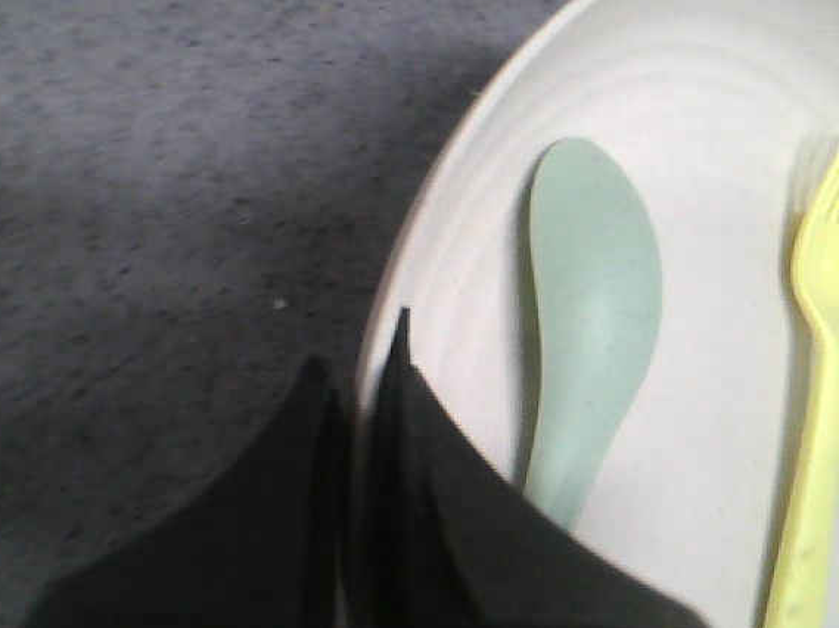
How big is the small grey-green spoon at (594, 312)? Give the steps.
True size ≈ 8.5 cm
Opposite edges: (592, 483), (597, 148)
Size in the image = sqrt((597 - 592)^2 + (483 - 148)^2) = 335 px
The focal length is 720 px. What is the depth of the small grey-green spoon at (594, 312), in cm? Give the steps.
Distance from the camera = focal length * true size / size in the image = 720 * 8.5 / 335 = 18.3 cm
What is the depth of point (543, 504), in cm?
17.5
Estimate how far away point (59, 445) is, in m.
0.184
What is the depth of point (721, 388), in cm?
20.6
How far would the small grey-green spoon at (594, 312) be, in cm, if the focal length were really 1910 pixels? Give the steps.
Distance from the camera = focal length * true size / size in the image = 1910 * 8.5 / 335 = 48.5 cm
